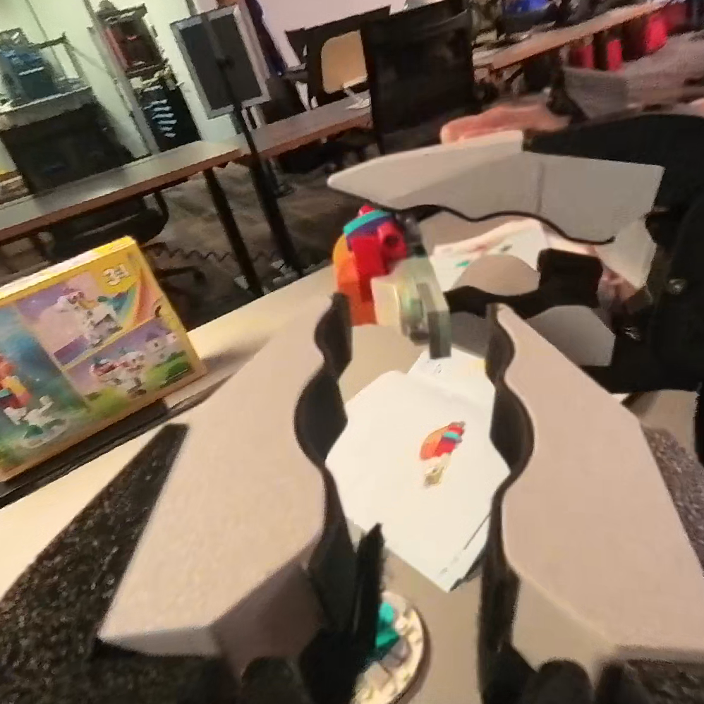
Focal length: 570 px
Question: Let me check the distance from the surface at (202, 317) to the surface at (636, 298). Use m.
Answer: Looks like 2.807 m.

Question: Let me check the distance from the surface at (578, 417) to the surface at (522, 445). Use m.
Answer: Looks like 0.011 m.

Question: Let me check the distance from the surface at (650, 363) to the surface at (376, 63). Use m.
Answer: Looks like 2.118 m.

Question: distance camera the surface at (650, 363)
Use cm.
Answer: Its depth is about 18.8 cm.

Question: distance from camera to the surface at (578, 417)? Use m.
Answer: Depth: 0.092 m.

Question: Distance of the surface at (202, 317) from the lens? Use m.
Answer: Somewhere near 2.871 m.

